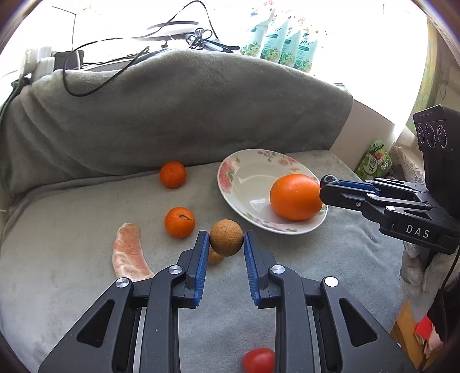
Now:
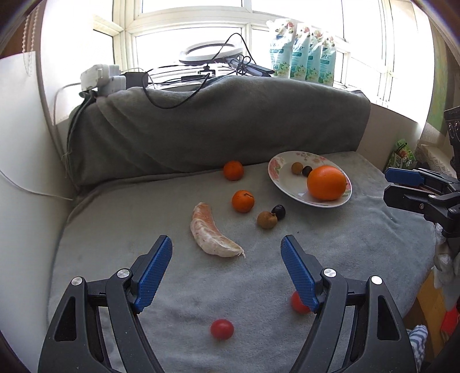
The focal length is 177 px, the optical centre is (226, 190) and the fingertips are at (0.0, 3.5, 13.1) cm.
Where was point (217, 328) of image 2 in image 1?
out of view
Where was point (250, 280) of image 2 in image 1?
[188, 336]
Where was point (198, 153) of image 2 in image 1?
[129, 151]
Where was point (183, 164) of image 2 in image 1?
[112, 166]
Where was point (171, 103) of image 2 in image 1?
[88, 88]
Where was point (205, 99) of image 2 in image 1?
[135, 79]
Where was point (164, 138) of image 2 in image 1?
[85, 134]
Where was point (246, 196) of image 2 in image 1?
[182, 218]
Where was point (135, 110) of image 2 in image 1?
[52, 101]
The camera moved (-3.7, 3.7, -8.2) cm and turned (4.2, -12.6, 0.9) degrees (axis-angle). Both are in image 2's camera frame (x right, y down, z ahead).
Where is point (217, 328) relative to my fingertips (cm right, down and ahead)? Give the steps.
Same point in image 1: out of view, so can't triangulate
Depth ≈ 13.9 cm
Right of the camera ≈ -0.9 cm
Down from the camera ≈ 13.9 cm
From the fingertips = (right, down, depth) - fingertips = (-0.9, 13.9, 13.9) - (0.0, 3.5, 13.1) = (-0.9, 10.4, 0.8) cm
If I closed now, would that point be between the fingertips? no
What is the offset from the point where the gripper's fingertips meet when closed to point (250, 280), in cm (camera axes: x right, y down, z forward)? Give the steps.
Same point in image 1: (188, 336)
Lens distortion: too large to triangulate
Depth ≈ 20.0 cm
Right of the camera ≈ 2.9 cm
Down from the camera ≈ 11.2 cm
From the fingertips = (right, down, depth) - fingertips = (2.9, 11.2, 20.0) - (0.0, 3.5, 13.1) = (2.9, 7.7, 6.9) cm
If I closed now, would that point be between the fingertips? no
